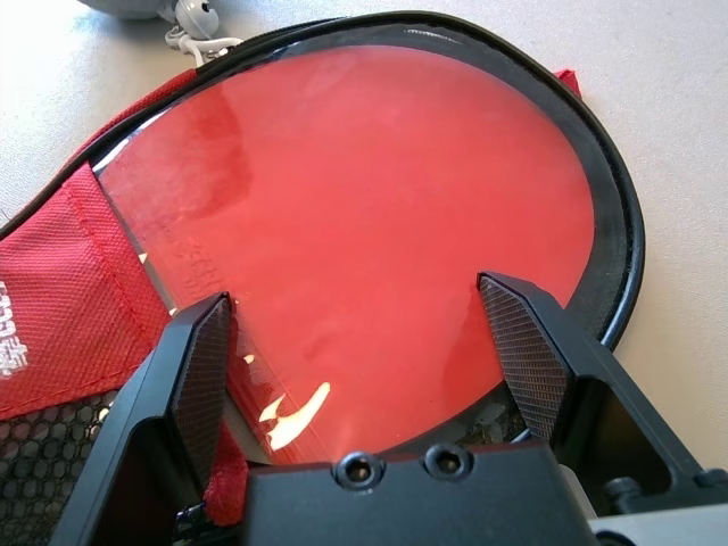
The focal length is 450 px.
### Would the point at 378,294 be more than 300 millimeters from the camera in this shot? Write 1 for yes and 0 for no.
0

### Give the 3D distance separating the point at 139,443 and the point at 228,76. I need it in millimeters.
136 millimeters

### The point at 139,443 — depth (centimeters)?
7.1 centimeters

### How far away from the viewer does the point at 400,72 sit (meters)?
0.164 meters

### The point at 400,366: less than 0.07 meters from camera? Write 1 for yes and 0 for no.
0

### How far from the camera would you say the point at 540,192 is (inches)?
5.7 inches

